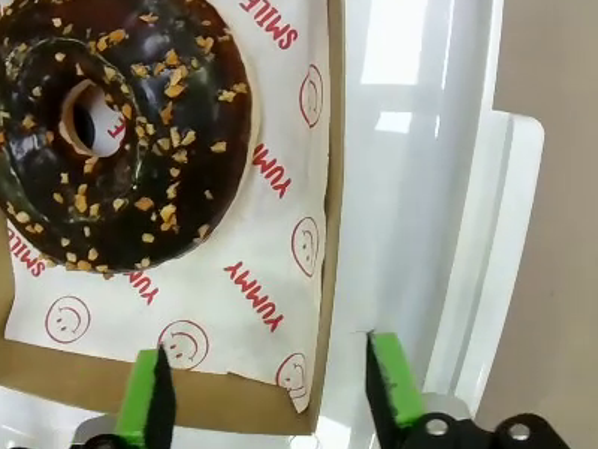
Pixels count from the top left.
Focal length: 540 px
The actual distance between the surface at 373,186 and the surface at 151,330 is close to 3.5 inches.
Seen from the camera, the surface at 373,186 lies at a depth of 6.3 inches.
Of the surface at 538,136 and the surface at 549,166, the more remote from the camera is the surface at 549,166.
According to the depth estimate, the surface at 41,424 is 7.8 inches from the camera.
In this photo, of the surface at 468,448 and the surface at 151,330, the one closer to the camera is the surface at 468,448.
